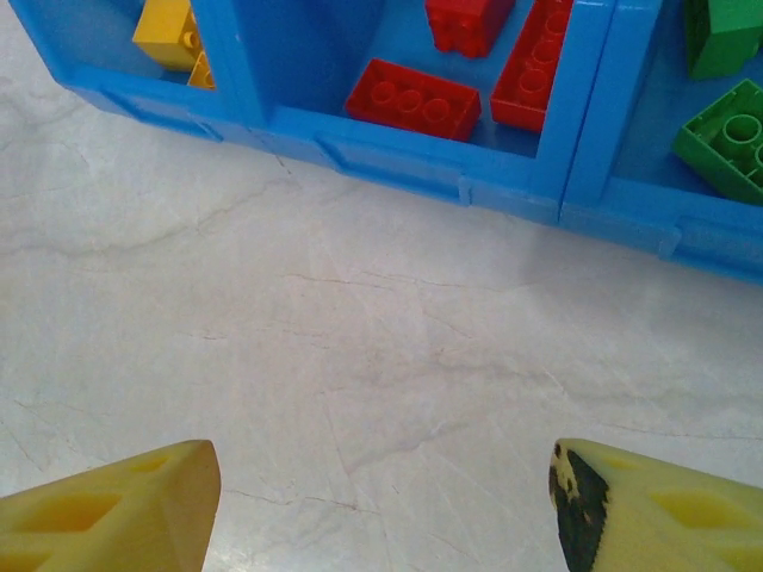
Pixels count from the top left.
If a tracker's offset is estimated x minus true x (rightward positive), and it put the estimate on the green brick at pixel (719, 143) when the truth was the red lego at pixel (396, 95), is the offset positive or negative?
positive

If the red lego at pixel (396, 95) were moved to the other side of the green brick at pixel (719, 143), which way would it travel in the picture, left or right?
right

